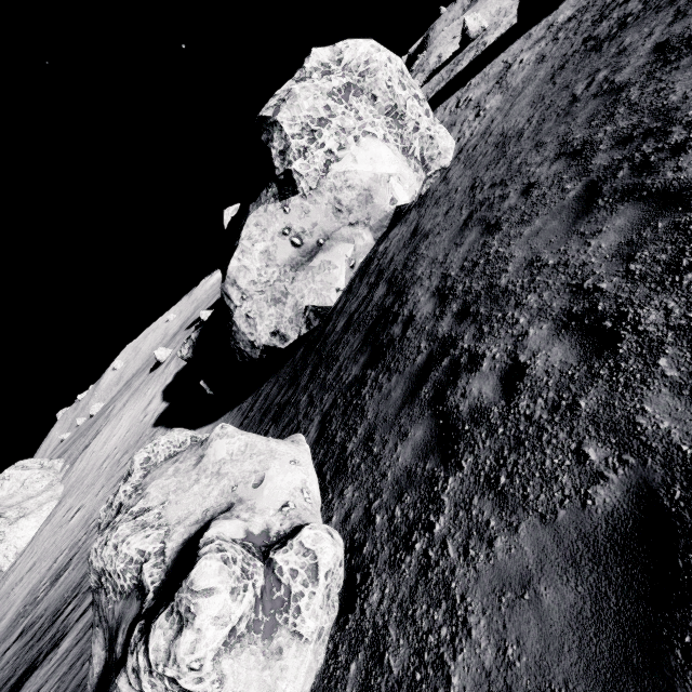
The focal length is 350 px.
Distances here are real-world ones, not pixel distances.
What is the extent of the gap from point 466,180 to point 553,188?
633cm

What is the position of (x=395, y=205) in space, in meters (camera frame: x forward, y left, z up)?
(13.66, -1.94, 5.53)

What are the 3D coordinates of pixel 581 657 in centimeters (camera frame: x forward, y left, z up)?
(222, -151, -201)

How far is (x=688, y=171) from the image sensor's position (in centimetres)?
446

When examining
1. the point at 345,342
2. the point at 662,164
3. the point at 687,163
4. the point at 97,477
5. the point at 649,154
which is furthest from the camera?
the point at 97,477

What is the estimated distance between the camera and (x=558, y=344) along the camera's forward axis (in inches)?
165

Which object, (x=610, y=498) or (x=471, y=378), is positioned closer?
(x=610, y=498)

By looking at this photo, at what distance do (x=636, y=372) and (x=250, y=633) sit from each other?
14.5 ft

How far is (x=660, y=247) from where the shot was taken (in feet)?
13.1

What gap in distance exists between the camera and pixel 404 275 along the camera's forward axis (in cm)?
1103

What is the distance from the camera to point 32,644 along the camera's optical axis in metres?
16.7

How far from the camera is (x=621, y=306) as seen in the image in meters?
3.87

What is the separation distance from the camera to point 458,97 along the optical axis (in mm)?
24656

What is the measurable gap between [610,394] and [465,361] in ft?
7.46

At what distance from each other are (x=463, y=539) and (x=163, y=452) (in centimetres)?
652

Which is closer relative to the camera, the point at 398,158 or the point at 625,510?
the point at 625,510

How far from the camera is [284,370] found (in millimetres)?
16641

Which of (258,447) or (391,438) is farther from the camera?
(258,447)

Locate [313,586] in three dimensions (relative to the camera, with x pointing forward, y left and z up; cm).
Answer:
(367, 35, -255)

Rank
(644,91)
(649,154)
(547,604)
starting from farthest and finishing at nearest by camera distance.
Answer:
1. (644,91)
2. (649,154)
3. (547,604)

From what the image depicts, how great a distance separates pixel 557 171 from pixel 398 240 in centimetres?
769

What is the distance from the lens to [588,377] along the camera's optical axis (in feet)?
11.7

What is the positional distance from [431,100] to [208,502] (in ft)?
114
